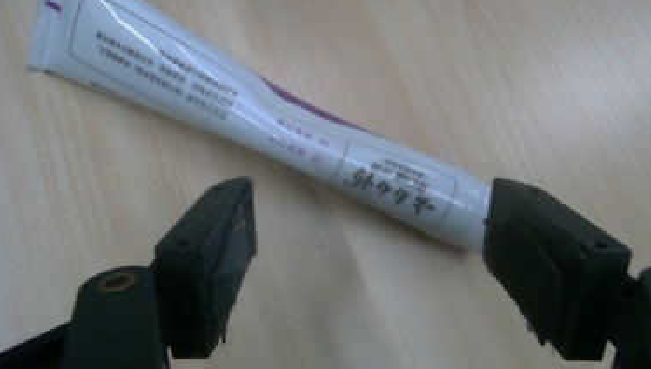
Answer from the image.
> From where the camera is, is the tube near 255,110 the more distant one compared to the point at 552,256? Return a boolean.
true
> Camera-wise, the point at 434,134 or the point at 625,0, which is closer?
point at 434,134
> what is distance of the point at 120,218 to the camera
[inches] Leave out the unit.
5.6
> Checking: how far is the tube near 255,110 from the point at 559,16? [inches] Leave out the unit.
8.4
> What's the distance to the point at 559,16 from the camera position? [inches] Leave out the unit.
9.0
